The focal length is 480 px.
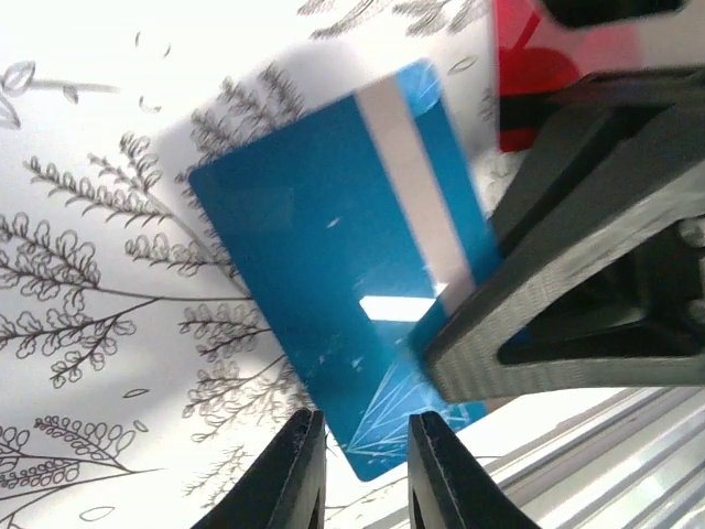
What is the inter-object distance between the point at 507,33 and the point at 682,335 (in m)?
0.10

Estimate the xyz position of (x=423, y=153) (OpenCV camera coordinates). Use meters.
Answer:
(0.015, -0.023, 0.100)

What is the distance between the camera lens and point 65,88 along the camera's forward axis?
8.7cm

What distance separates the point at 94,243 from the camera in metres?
0.10

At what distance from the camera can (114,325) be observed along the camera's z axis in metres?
0.10

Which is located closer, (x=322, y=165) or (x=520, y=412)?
(x=322, y=165)

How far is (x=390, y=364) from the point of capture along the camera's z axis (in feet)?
0.36

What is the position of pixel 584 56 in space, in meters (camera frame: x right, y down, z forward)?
(0.081, -0.073, 0.164)

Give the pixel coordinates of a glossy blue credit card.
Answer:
(353, 276)

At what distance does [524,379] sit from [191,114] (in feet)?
0.31

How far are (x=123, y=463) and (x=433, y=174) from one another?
0.303 ft

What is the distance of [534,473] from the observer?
0.639 feet

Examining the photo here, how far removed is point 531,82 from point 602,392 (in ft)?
0.47

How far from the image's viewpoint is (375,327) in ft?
0.35

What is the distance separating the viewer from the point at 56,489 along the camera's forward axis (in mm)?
99

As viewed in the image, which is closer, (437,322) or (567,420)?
(437,322)

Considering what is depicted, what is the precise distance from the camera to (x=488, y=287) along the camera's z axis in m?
0.11
